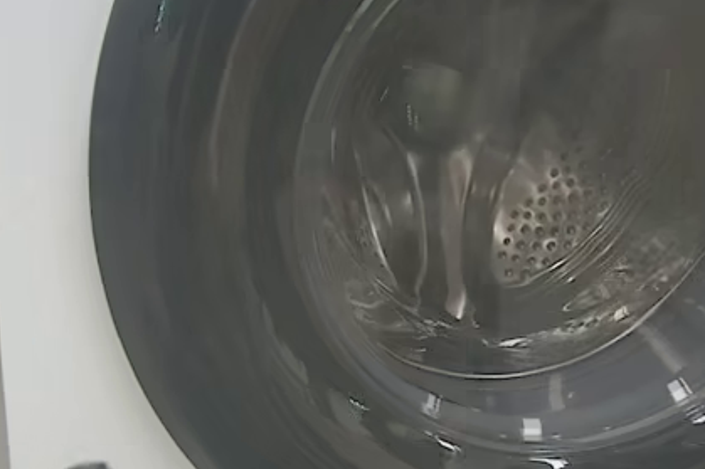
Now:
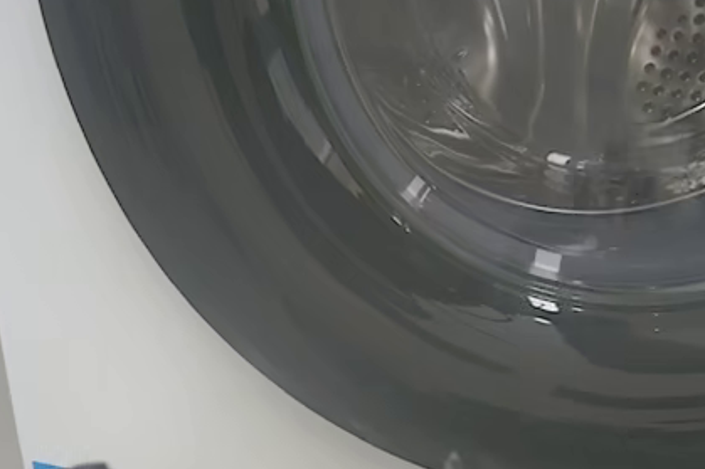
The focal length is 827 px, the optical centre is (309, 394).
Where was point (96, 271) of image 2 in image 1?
[113, 461]
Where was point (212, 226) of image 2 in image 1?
[235, 416]
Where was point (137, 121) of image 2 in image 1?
[173, 337]
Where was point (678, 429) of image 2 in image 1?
out of view
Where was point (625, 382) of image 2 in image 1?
out of view
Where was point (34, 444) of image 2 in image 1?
out of view
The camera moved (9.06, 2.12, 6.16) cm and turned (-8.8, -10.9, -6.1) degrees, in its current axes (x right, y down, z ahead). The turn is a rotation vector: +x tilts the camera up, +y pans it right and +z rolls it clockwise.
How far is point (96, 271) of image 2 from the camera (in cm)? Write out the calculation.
Same point in image 1: (113, 461)
Lens distortion: small
Without the rotation = (113, 461) rotated by (8.8, 10.9, 6.1) degrees = (275, 321)
Disparity in x = 275 - 96 = 179 px
Pixels from centre = 275 - 309 = -34 px
Depth = (focal length * move right - pixels from centre * move ahead) / disparity = (827 * 9.06 - (-34) * 6.16) / 179 = (7492.62 - (-209.44)) / 179 = 7702.06 / 179 = 43.0 cm
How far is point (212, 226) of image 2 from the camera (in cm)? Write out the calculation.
Same point in image 1: (235, 416)
Lens distortion: small
Without the rotation = (235, 416) rotated by (8.8, 10.9, 6.1) degrees = (398, 289)
Disparity in x = 398 - 212 = 186 px
Pixels from centre = 398 - 309 = 89 px
Depth = (focal length * move right - pixels from centre * move ahead) / disparity = (827 * 9.06 - 89 * 6.16) / 186 = (7492.62 - 548.24) / 186 = 6944.38 / 186 = 37.3 cm
